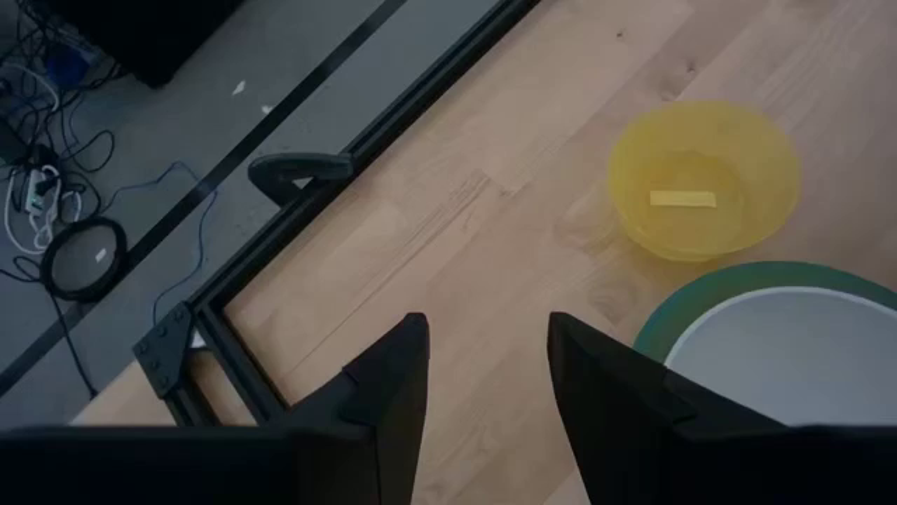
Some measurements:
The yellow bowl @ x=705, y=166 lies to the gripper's right.
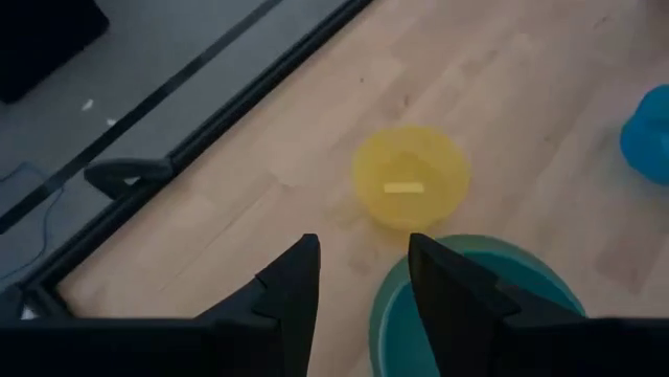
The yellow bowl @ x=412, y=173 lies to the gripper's right.
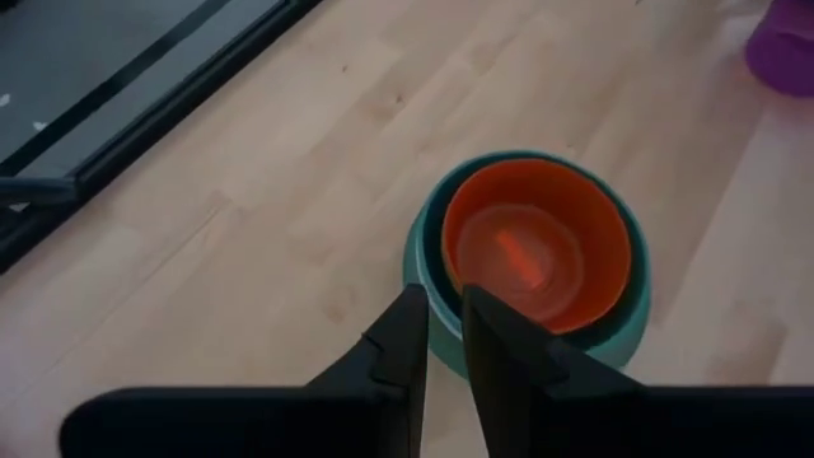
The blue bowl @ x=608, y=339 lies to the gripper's right.
